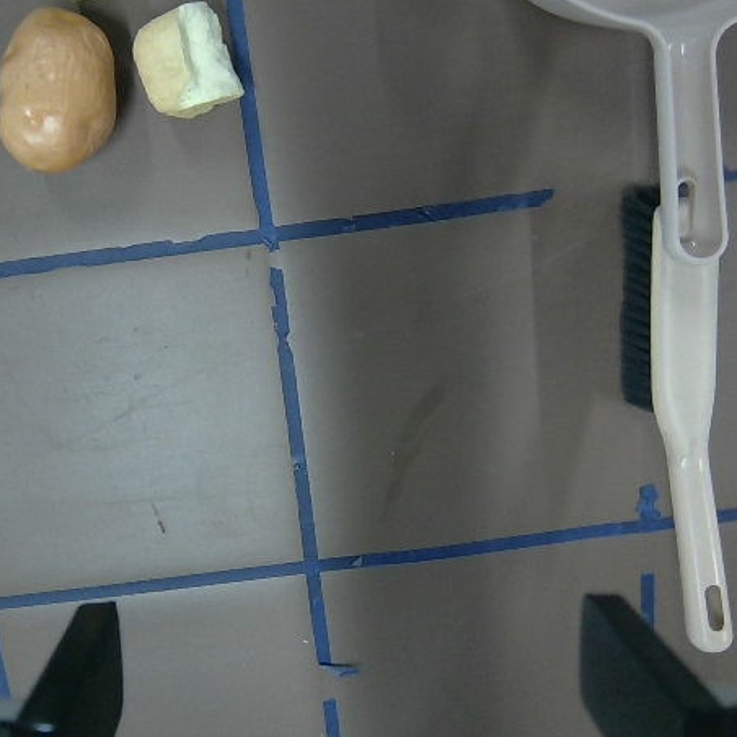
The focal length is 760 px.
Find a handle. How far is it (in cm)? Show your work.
Pixel: (685, 61)
Opposite edges: (684, 34), (697, 262)
Apparent size = sqrt((697 - 684)**2 + (262 - 34)**2) = 228 px
Physical size ~ 12.2 cm
Distance = focal length * physical size / apparent size = 760 * 12.2 / 228 = 40.7 cm
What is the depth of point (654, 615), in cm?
55.4
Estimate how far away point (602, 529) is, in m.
0.537
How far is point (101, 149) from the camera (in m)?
0.477
